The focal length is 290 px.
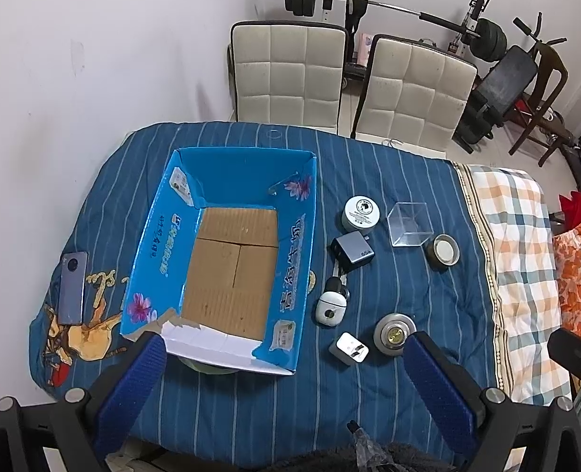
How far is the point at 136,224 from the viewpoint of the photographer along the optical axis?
526 mm

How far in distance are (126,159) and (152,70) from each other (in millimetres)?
350

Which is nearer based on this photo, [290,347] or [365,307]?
[290,347]

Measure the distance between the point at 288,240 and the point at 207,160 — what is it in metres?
0.201

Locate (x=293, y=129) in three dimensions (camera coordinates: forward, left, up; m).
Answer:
(0.645, -0.008, 0.250)

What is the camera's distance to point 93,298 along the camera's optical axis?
454 millimetres

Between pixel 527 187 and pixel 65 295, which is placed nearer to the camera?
pixel 65 295

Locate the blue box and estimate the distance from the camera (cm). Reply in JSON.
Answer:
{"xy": [230, 256], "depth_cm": 51.0}

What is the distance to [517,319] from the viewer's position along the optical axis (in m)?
0.447

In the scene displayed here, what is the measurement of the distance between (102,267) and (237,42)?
0.838m

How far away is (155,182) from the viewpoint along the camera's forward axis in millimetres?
571

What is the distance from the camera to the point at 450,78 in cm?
79.9

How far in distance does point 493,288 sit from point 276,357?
0.438 m

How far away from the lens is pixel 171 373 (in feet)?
1.366

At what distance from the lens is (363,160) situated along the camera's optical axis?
0.615 m

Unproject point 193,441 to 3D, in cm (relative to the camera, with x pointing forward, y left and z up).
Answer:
(36.6, 15.8, -33.6)

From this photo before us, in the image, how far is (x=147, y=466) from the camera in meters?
0.552

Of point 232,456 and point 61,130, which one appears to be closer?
point 232,456
